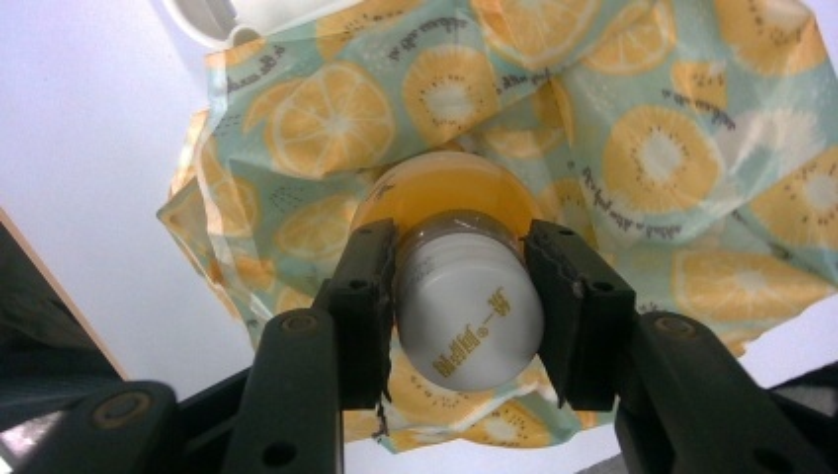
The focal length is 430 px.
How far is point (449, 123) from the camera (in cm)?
18.5
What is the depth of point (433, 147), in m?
0.187
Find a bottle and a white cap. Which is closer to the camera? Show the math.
Bottle: at (461, 208), depth: about 12.7 cm
White cap: at (469, 316), depth: about 8.9 cm
Comparison: 8.9 < 12.7
Closer: white cap
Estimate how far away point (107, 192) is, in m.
0.230
